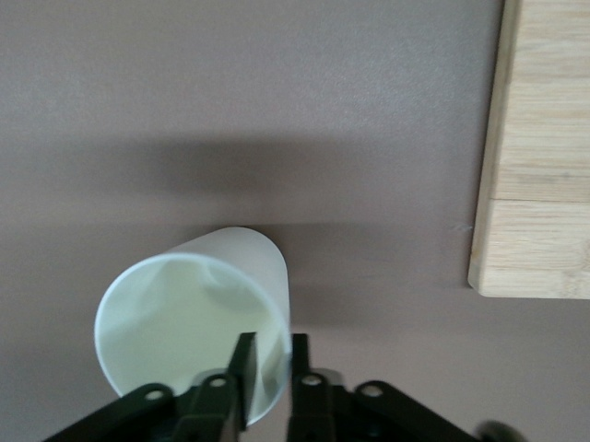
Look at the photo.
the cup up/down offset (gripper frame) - up by 10 mm
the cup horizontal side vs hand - left
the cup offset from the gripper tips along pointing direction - 20 mm
